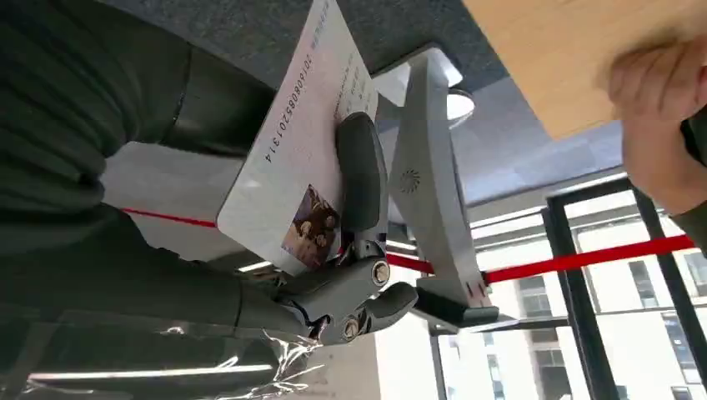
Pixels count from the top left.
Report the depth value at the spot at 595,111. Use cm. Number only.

49.8

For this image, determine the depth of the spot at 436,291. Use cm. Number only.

114.2

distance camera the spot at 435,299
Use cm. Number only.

112.9

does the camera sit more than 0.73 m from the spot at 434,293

yep

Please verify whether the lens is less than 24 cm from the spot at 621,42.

nope

